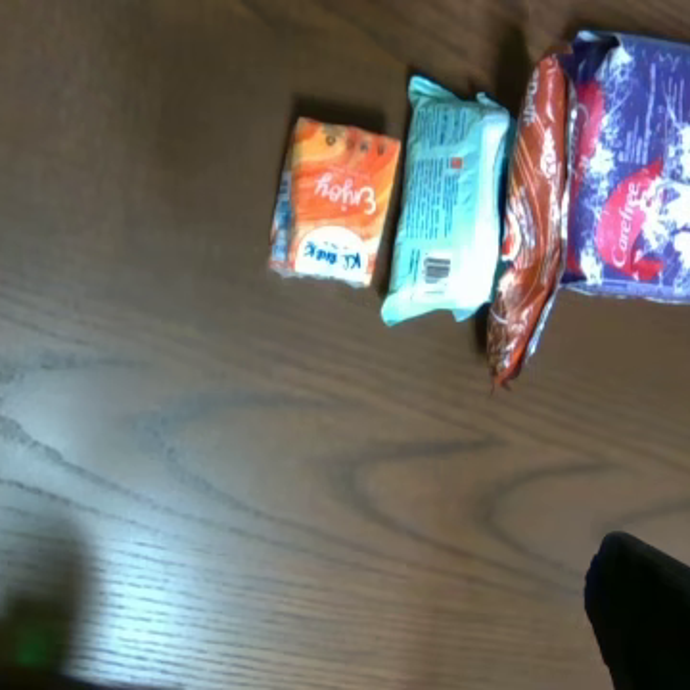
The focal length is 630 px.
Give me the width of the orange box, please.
5.2 centimetres
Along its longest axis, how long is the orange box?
7.3 centimetres
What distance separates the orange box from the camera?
29.8 centimetres
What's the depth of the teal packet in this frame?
31.1 centimetres
